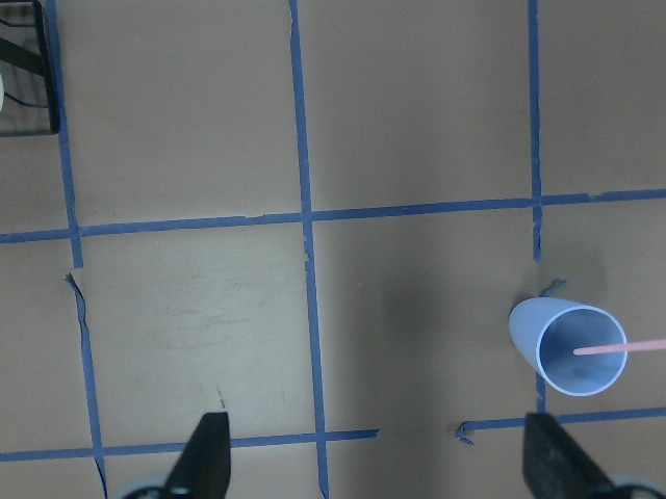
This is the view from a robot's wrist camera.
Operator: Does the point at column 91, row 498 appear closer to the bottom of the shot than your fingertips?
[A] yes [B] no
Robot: A
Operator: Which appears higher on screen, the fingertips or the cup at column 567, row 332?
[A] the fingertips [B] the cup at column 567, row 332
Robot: B
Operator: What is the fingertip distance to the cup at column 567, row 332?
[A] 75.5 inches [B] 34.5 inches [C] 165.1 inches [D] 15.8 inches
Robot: D
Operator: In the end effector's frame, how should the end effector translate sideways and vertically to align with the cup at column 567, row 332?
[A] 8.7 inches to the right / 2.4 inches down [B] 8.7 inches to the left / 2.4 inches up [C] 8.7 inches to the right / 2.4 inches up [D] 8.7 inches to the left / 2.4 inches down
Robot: A
